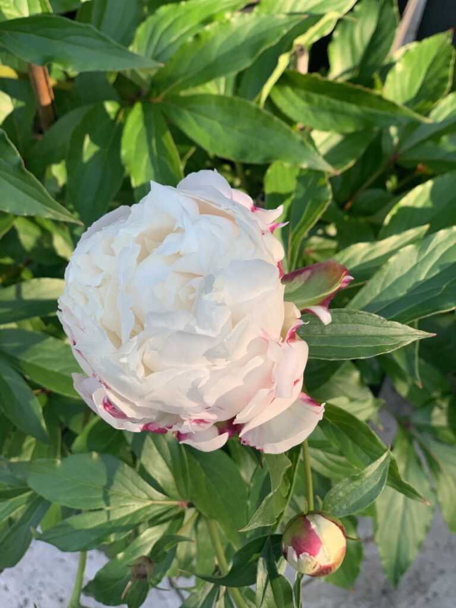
The distance between the lens and the green stem at pixel <307, 476> is 49.6 cm.
The distance between the lens and the wooden stake at pixel <43, 95> is 62.3 cm.
The small round bud at pixel <314, 543> lies at roughly 45.3 cm from the camera.
